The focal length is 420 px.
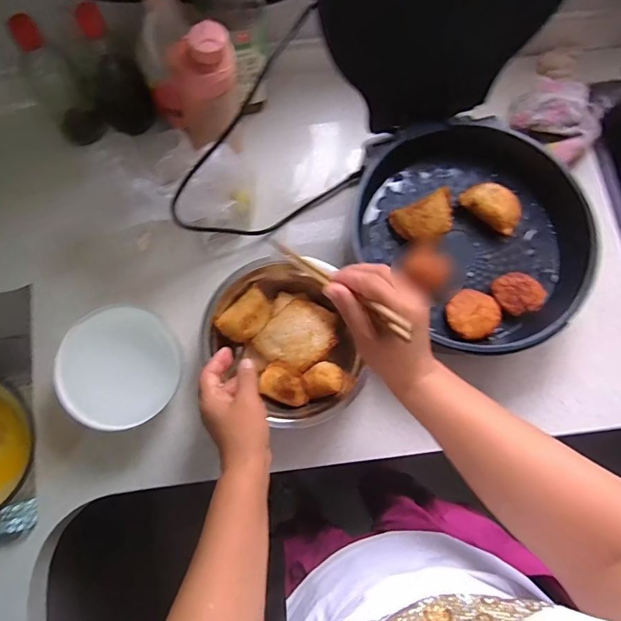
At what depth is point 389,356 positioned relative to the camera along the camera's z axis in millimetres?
386

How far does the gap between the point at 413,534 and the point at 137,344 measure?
0.372 metres

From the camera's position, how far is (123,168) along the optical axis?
523 millimetres

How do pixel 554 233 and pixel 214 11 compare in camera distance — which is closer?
pixel 214 11

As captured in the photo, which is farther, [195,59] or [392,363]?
[195,59]

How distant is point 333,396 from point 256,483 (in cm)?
18.0

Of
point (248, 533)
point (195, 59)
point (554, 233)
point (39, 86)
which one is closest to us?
point (248, 533)

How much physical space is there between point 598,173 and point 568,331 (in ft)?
0.867

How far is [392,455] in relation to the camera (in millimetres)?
569

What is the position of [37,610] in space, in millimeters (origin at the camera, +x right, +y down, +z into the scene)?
(-355, 389, 490)

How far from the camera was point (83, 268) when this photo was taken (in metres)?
0.588

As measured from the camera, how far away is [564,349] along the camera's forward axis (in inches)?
25.48

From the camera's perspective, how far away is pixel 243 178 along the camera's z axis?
58.6cm

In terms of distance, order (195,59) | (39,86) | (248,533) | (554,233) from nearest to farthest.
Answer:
(248,533)
(195,59)
(39,86)
(554,233)

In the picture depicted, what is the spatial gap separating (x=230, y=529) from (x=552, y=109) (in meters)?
0.720

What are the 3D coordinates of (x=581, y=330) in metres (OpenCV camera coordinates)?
(0.385, 0.031, 0.660)

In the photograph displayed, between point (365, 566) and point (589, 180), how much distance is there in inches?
26.23

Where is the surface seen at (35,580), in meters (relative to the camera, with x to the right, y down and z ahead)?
(-0.359, 0.351, 0.493)

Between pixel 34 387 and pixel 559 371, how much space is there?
732mm

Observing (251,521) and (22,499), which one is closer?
(251,521)

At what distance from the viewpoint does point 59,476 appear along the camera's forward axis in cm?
51.3

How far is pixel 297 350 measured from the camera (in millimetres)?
555

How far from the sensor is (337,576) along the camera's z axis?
0.400m
